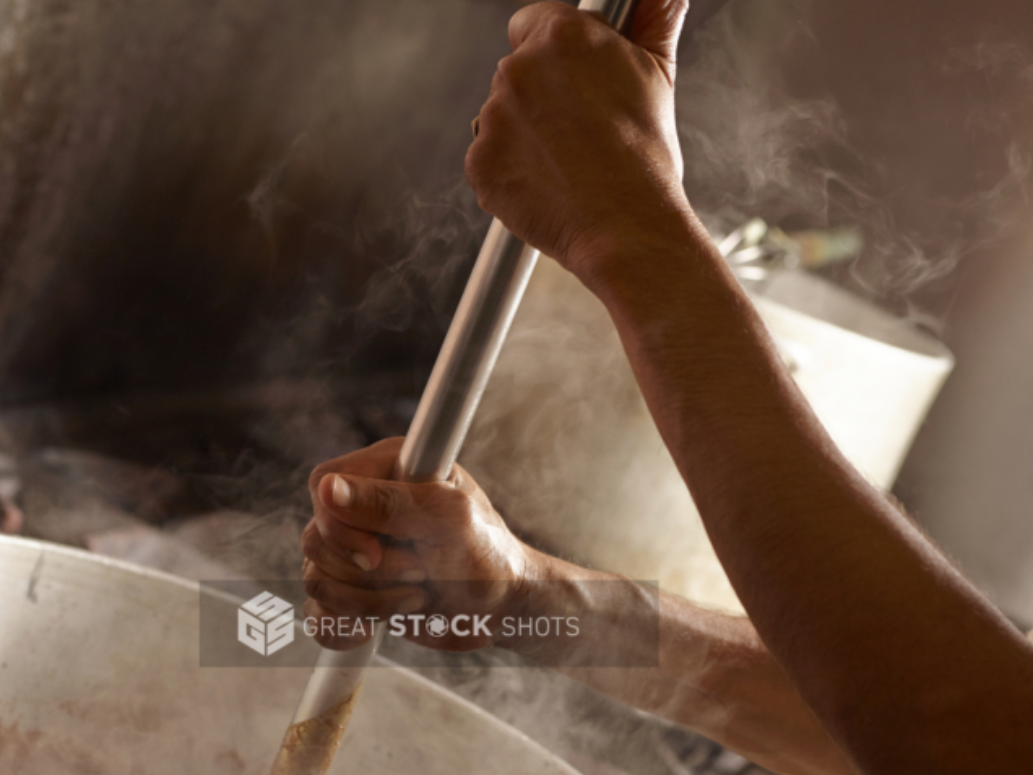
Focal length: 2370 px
### Is the blurred white container small enough across to fit a 0.7 metres opening? True or false?
True.

### For this image, determine the depth of the blurred white container.
It's roughly 1.6 metres from the lens.

